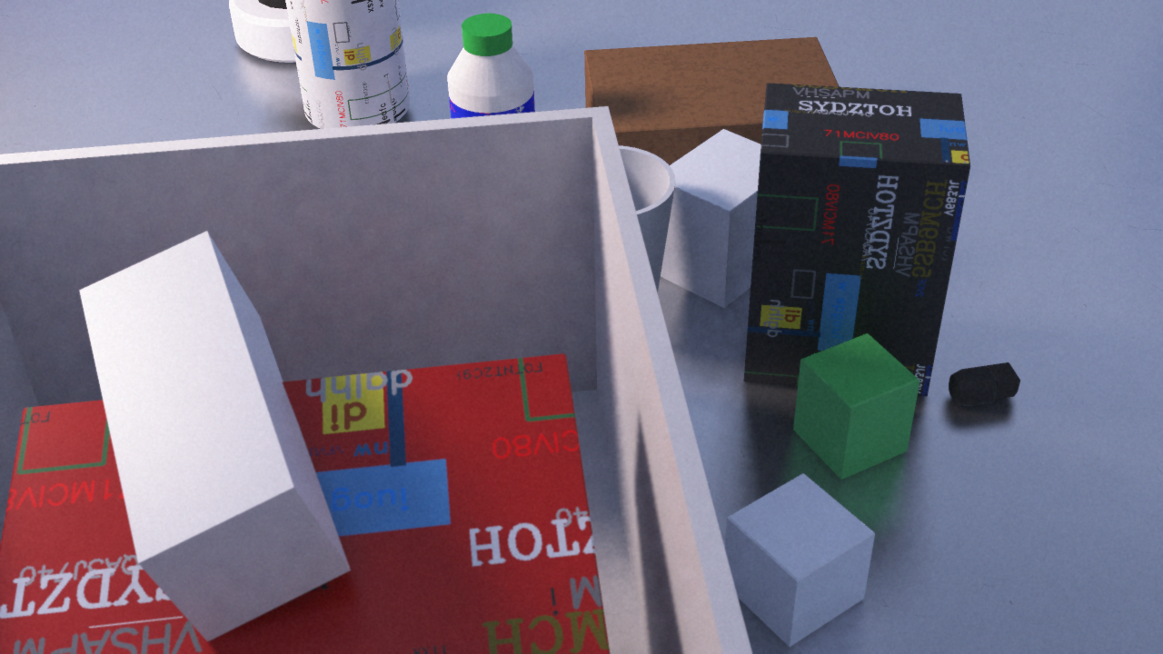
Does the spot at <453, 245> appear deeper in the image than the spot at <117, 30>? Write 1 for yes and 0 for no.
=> 0
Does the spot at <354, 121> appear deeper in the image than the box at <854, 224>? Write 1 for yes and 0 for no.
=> 1
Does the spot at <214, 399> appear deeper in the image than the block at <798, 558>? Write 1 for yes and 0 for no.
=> 0
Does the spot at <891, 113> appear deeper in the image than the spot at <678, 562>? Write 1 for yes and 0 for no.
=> 1
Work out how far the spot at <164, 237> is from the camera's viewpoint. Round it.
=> 64 centimeters
